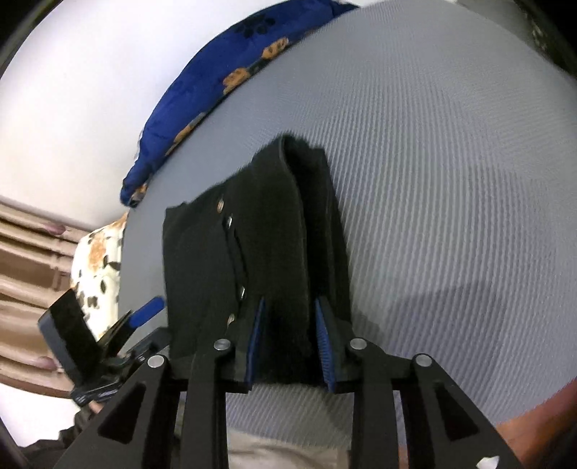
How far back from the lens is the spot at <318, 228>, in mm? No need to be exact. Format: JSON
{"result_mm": 159}

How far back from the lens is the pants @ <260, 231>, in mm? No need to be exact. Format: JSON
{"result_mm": 173}

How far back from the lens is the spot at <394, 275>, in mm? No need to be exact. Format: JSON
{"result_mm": 144}

